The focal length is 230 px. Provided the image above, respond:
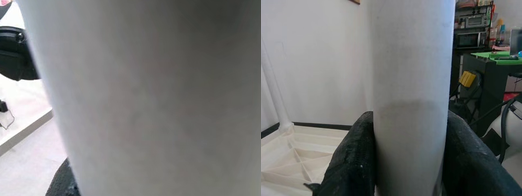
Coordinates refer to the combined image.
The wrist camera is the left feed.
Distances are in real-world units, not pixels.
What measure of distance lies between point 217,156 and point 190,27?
2.9 centimetres

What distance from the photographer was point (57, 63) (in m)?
0.05

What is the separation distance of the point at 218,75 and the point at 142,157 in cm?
2.6

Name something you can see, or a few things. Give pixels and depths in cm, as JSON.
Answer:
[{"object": "leg", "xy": [175, 102], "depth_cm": 4.7}]

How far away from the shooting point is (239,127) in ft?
0.16

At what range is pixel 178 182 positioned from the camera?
55mm

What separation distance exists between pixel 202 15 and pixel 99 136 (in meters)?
0.04

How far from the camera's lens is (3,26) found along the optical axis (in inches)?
11.56

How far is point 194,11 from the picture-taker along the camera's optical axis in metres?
0.04

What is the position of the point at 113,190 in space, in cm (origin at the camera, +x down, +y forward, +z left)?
(2.5, 6.2, 0.5)

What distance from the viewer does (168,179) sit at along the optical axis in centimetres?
5.6

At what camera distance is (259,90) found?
45 millimetres

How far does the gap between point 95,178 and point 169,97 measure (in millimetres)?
33

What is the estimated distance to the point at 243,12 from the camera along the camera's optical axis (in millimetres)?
39

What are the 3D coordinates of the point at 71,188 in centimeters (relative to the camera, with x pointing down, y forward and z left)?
(2.6, 6.8, 1.7)
